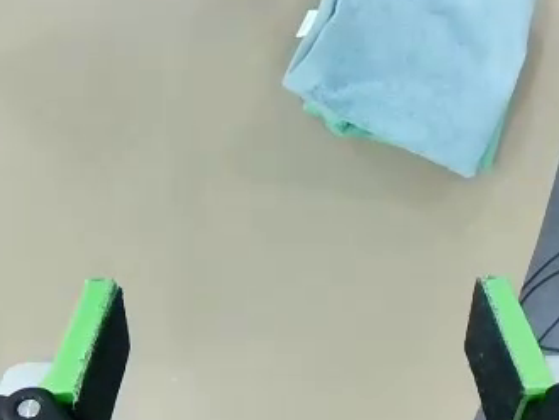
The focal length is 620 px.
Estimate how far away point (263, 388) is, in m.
0.534
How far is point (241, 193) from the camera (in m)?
0.572
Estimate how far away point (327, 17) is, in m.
0.536
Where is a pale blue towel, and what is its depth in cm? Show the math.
Pixel: (412, 55)
Opposite edges: (319, 8), (516, 82)
Size in the image = √((516 − 319)² + (82 − 8)²) = 210 px
Real size ≈ 18.5 cm
Depth = focal length × real size ÷ size in the image = 620 × 18.5 ÷ 210 = 54.6 cm
